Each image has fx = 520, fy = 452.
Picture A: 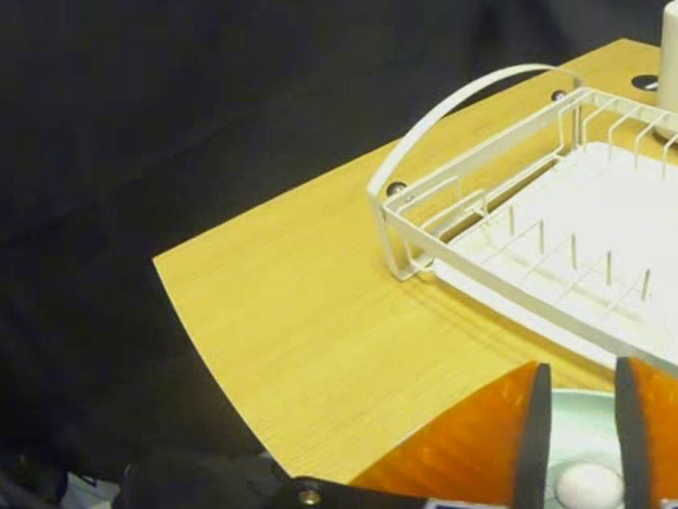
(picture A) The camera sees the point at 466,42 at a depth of 94.1 cm.
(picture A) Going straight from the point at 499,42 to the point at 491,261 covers 82.7 cm.
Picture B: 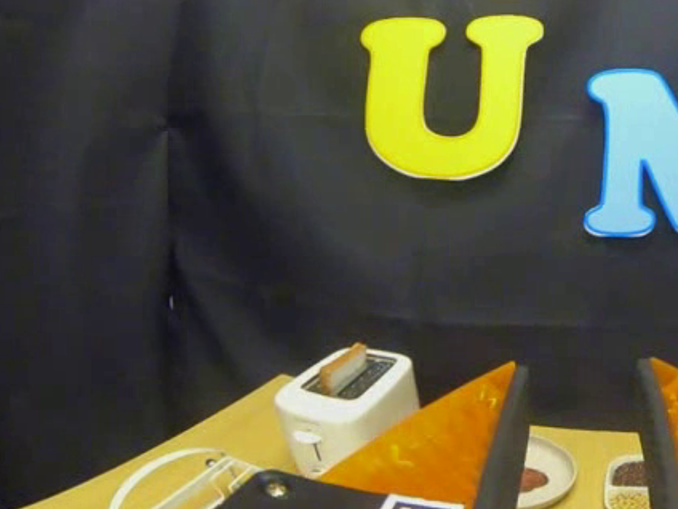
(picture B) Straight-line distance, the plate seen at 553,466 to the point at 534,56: 73.2 cm.
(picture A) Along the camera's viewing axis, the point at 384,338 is 35.3 cm out.
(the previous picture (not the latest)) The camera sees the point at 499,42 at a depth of 99.0 cm.
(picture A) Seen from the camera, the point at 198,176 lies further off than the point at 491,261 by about 52.0 cm.
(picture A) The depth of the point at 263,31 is 79.5 cm.
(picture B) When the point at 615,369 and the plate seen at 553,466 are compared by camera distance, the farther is the point at 615,369.
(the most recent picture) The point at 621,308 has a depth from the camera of 74.5 cm.
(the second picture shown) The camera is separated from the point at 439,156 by 85.0 cm.
